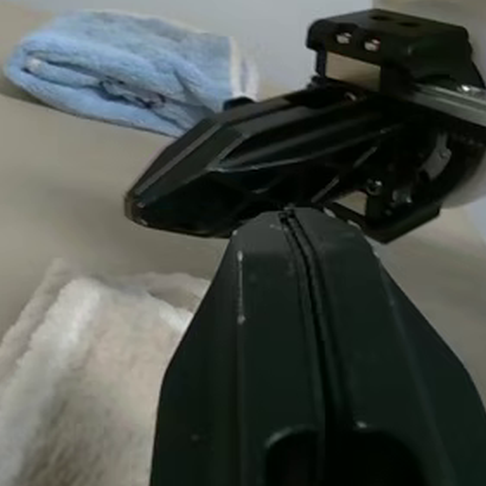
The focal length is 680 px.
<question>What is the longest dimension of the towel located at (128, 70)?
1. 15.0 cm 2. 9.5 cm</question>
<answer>1. 15.0 cm</answer>
